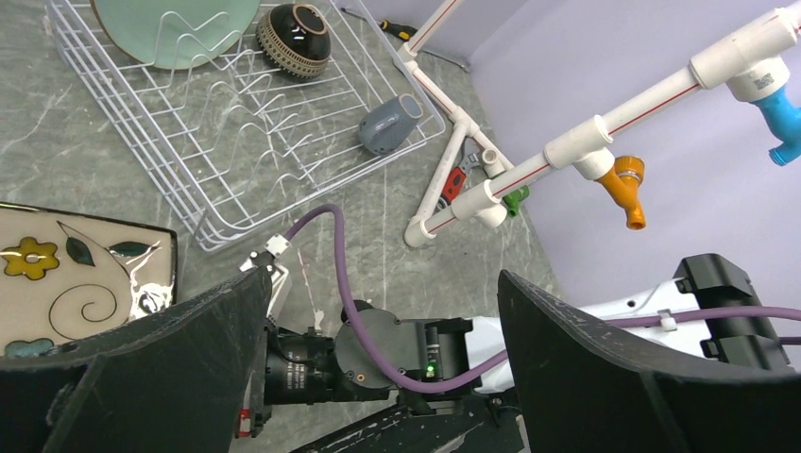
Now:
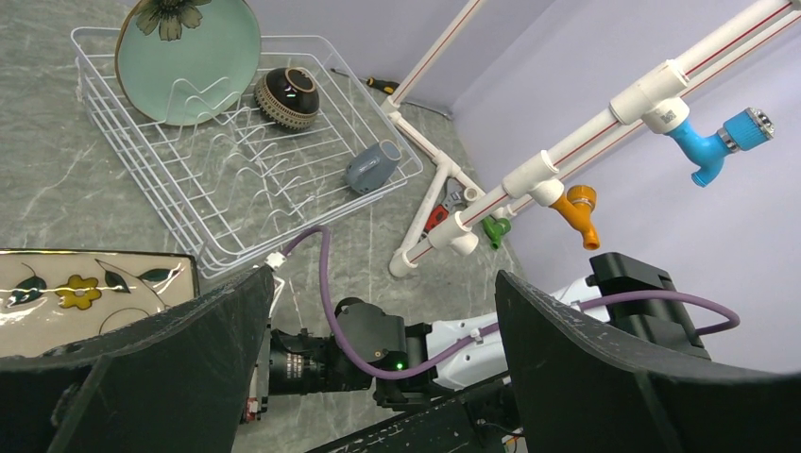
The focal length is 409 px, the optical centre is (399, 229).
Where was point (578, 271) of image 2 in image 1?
[599, 243]
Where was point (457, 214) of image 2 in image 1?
[486, 184]
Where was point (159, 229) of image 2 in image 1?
[150, 193]
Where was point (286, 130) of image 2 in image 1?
[293, 79]
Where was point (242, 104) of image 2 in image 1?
[243, 46]
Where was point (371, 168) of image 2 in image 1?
[389, 126]
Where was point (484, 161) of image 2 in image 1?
[503, 120]
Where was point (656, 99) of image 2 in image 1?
[754, 59]
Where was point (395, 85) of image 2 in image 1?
[412, 30]
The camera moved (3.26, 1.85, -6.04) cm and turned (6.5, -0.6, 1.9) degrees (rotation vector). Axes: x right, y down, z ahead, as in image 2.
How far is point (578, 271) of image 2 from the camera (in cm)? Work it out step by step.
Same point in image 1: (599, 243)
Lens distortion: small
With the camera's turn undone = (599, 243) rotated by (-6.5, 0.6, -1.9) degrees = (607, 283)
Disparity in x = 607 - 578 = 29 px
Pixels from centre = 607 - 399 = 208 px
Depth = (focal length · move right - pixels from centre · move ahead) / disparity = (409 · 3.26 - 208 · (-6.04)) / 29 = (1333.34 - (-1256.32)) / 29 = 2589.66 / 29 = 89.3 cm
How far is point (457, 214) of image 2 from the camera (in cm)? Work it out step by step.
Same point in image 1: (486, 184)
Lens distortion: small
With the camera's turn undone = (486, 184) rotated by (-6.5, 0.6, -1.9) degrees = (489, 228)
Disparity in x = 489 - 457 = 32 px
Pixels from centre = 489 - 399 = 90 px
Depth = (focal length · move right - pixels from centre · move ahead) / disparity = (409 · 3.26 - 90 · (-6.04)) / 32 = (1333.34 - (-543.6)) / 32 = 1876.94 / 32 = 58.7 cm
